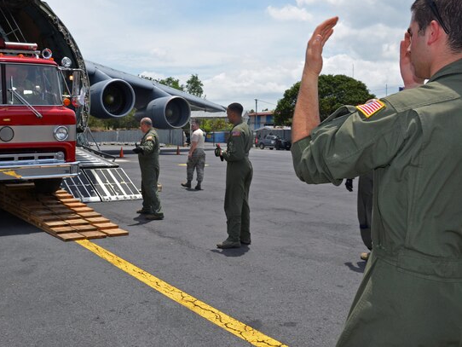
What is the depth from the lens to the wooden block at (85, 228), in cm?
696.9
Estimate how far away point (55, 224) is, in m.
7.094
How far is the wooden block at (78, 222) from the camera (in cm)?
723.8
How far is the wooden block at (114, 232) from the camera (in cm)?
683.2
